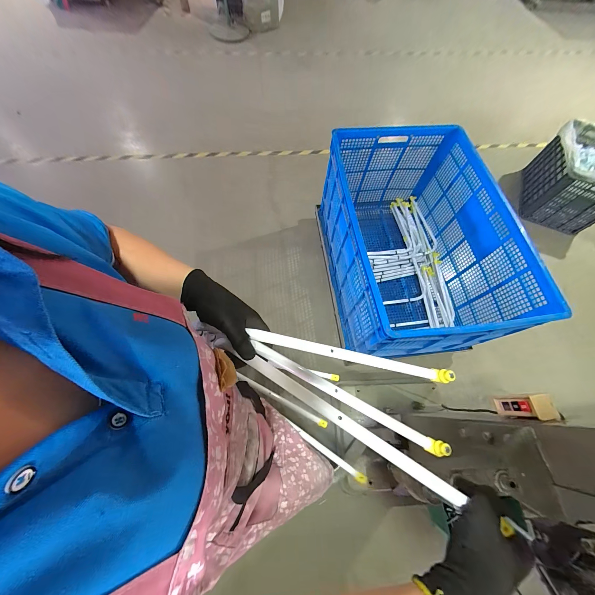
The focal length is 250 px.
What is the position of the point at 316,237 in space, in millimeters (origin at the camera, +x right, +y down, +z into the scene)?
(120, -383, 1587)

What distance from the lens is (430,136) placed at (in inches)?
47.07

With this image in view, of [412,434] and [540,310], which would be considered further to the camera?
[540,310]

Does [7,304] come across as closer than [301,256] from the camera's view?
Yes

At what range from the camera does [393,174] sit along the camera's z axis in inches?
57.01

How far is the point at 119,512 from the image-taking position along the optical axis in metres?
0.139

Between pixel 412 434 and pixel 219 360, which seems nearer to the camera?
pixel 219 360

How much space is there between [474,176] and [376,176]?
483 mm

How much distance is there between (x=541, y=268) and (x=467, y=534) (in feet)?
3.429

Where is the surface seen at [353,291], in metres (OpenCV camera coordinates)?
(0.251, -0.027, 1.125)

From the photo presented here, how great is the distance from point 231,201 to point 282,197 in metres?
0.418

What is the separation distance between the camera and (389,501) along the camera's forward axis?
1.187 meters

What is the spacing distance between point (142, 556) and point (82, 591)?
0.087 feet

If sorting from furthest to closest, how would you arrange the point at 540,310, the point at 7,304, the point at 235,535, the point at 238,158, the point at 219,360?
the point at 238,158, the point at 540,310, the point at 235,535, the point at 219,360, the point at 7,304

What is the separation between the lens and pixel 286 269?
65.61 inches

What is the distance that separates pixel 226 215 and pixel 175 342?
6.697 feet

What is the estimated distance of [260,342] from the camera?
1.204 ft

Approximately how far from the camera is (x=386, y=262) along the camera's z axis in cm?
144.7

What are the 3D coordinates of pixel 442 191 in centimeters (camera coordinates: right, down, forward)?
(81.6, -59.6, 140.9)

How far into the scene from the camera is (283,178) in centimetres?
193.3

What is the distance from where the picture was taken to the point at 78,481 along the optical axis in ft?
0.451

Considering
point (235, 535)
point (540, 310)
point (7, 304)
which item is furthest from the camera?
point (540, 310)

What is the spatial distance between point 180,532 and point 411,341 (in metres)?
0.906
